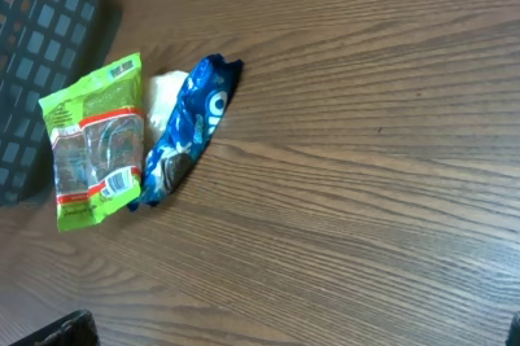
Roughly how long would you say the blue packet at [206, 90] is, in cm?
About 17.1 cm.
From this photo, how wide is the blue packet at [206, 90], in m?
About 0.044 m.
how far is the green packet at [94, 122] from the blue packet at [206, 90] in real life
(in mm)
About 138 mm.
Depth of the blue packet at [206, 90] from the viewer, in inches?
About 17.0 in.
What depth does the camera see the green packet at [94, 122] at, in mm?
About 462 mm.
